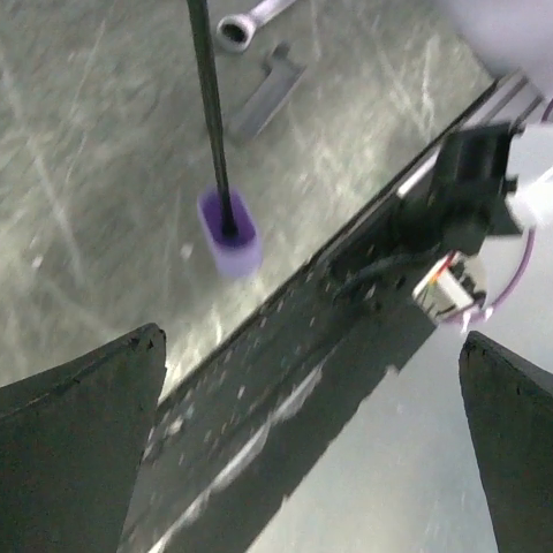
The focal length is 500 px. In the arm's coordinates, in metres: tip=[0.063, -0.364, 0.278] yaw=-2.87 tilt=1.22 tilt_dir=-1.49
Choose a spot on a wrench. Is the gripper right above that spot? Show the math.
Wrench: pixel (239, 25)
Where the gripper would land: (168, 390)
Error right in the image ≈ 0.026 m
Error up in the image ≈ 0.332 m
Image right, in the arm's axes = (cos(yaw), sin(yaw)) = (cos(-2.87), sin(-2.87)) = (-0.963, -0.268)
Image up, in the arm's axes = (-sin(yaw), cos(yaw)) = (0.268, -0.963)
Move = error right × image right + error up × image up = 0.026 × (-0.963, -0.268) + 0.332 × (0.268, -0.963) = (0.064, -0.327) m
Goal = tip + move = (0.063, -0.364) + (0.064, -0.327) = (0.127, -0.691) m
Distance to move = √(0.064² + (-0.327)²) = 0.333 m
Lined up (within 0.02 m)? 0.333 ≥ 0.02, so no
